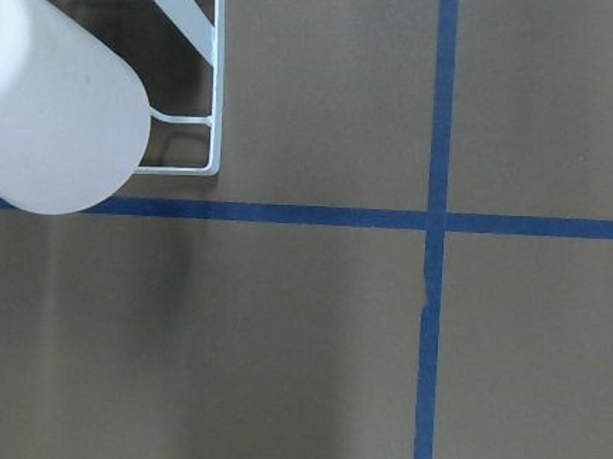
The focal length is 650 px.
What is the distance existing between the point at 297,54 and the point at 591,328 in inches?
8.27

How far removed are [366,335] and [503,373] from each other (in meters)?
0.073

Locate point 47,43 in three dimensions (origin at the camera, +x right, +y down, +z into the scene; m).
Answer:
(-0.081, -0.058, 0.214)

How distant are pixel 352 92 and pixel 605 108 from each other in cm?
13.1

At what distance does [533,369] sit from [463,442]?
0.170 ft

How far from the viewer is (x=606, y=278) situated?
32.2 centimetres

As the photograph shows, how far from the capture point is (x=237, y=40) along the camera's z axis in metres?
0.358

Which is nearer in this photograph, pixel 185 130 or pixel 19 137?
pixel 19 137

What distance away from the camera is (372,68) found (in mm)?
347

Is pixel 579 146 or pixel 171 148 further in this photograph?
pixel 171 148

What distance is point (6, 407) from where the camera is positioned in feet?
1.193

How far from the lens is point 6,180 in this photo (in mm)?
240

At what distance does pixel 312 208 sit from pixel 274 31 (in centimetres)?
9.7

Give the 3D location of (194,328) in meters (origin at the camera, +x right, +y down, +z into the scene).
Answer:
(-0.059, 0.053, 0.352)

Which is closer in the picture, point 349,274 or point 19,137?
point 19,137

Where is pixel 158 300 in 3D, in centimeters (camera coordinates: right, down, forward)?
(-7.8, 3.8, 35.6)

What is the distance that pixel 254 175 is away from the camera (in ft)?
1.153

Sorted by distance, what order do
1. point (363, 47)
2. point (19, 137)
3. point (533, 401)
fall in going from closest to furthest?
point (19, 137)
point (533, 401)
point (363, 47)

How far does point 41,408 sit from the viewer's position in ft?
1.183

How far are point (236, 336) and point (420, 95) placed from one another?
0.160 meters

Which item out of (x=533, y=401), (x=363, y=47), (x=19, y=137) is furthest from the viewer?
(x=363, y=47)

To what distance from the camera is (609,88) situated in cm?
32.8

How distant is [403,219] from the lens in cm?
33.9
